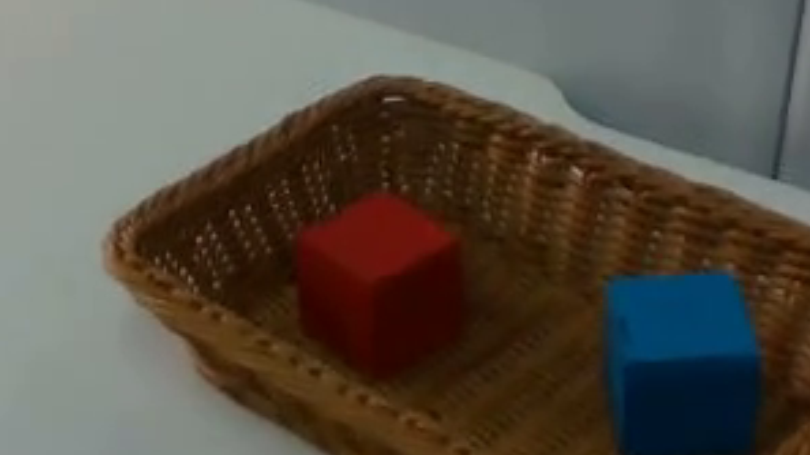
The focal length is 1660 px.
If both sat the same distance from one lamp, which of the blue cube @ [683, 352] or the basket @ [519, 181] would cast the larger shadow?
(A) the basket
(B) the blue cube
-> A
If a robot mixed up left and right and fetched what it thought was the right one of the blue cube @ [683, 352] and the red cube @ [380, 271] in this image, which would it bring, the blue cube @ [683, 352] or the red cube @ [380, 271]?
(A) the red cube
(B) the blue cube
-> A
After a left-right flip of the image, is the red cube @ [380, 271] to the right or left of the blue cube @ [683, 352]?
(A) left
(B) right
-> B
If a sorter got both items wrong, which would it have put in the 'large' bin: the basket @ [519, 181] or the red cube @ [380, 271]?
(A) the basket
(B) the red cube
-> B
